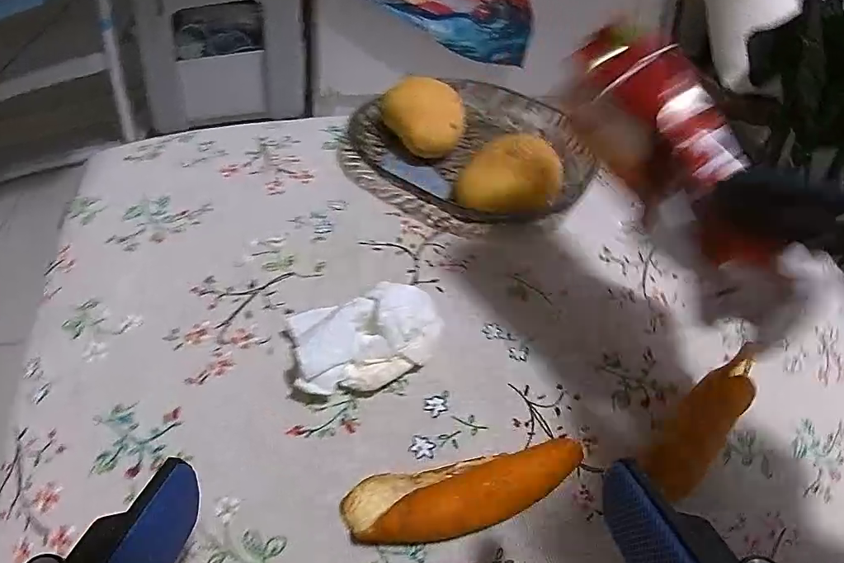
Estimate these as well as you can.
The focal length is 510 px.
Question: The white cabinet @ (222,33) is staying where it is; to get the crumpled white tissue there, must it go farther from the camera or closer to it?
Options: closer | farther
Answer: farther

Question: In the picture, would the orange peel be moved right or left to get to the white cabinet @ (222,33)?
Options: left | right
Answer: left

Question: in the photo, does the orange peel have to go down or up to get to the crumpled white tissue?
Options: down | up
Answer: up

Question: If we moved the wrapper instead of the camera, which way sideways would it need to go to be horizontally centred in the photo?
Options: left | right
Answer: left

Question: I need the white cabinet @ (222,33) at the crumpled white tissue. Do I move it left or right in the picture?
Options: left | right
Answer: right

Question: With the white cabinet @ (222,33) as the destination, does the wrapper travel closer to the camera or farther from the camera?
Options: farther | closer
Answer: farther

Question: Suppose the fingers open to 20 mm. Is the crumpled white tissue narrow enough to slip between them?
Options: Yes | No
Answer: No

